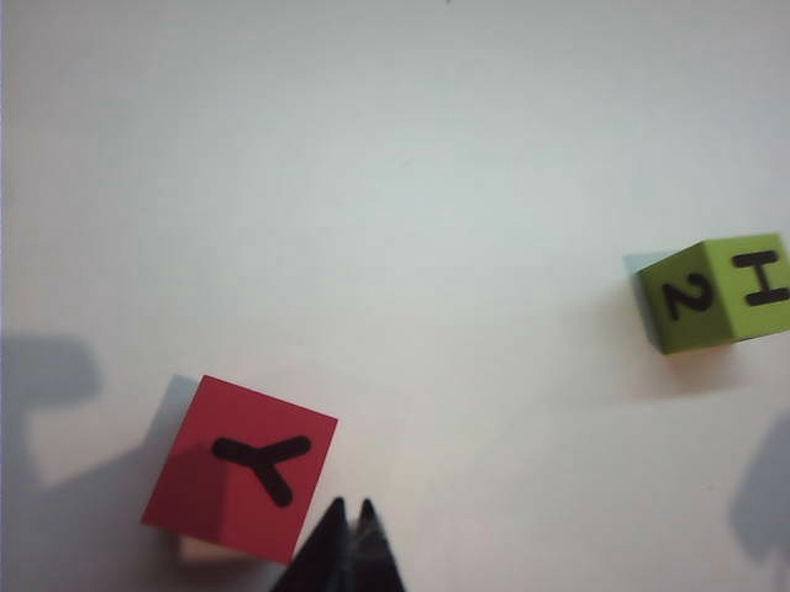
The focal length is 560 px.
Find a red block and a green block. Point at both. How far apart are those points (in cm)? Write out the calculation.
Red block: at (237, 481), depth ≈ 18.9 cm
Green block: at (717, 292), depth ≈ 27.2 cm
Offset in the image plane ≈ 21.7 cm
Depth offset = 27.2 - 18.9 = 8.3 cm
Total distance = √(offset in the image plane² + depth offset²) = √(21.7² + 8.3²) = 23.2 cm
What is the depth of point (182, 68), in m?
0.283
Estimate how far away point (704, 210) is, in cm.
35.0
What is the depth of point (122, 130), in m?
0.265
